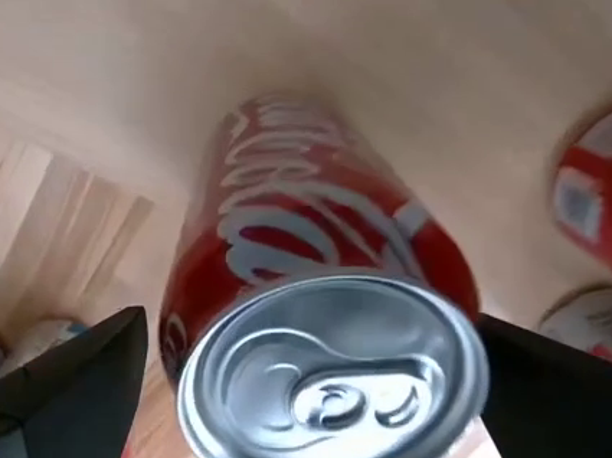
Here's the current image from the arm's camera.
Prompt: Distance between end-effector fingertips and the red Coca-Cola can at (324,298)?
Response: I'd put it at 3.3cm.

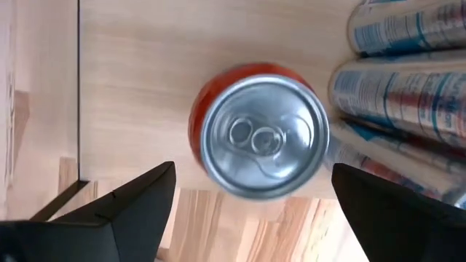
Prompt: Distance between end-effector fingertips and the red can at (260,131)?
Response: I'd put it at 2.4cm.

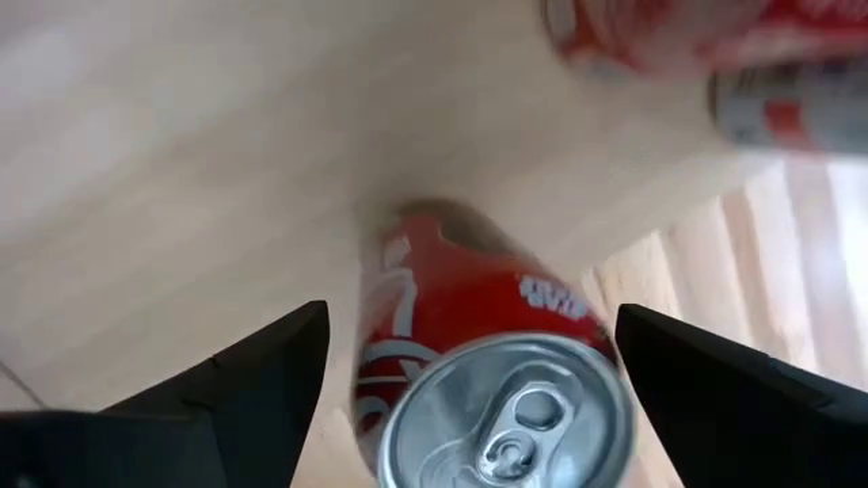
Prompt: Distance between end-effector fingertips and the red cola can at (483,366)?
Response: I'd put it at 2.9cm.

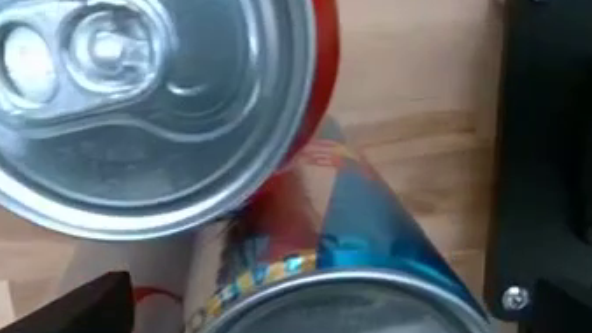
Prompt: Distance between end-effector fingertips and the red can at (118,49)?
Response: I'd put it at 6.1cm.

